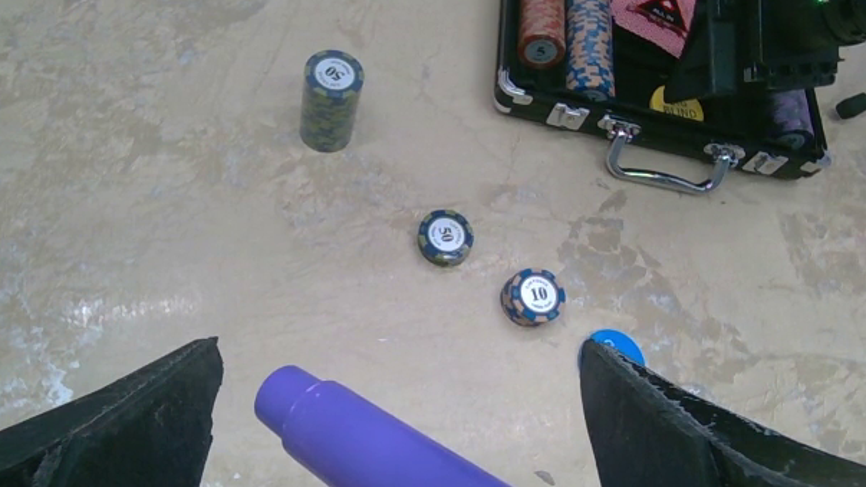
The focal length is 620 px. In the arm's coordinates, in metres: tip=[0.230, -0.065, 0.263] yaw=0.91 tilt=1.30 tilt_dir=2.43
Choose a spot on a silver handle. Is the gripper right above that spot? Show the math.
Silver handle: pixel (725, 152)
Spot straight below the gripper: (365, 411)
Error right in the image ≈ 0.301 m
Error up in the image ≈ 0.253 m
Image right, in the arm's axes = (cos(yaw), sin(yaw)) = (cos(0.91), sin(0.91)) = (0.614, 0.790)
Image up, in the arm's axes = (-sin(yaw), cos(yaw)) = (-0.790, 0.614)
Move = error right * image right + error up * image up = 0.301 * (0.614, 0.790) + 0.253 * (-0.790, 0.614) = (-0.015, 0.393) m
Target = tip + move = (0.230, -0.065) + (-0.015, 0.393) = (0.215, 0.328) m
Length of the move = sqrt((-0.015)^2 + 0.393^2) = 0.393 m
Lined up (within 0.02 m)? 0.393 >= 0.02, so no
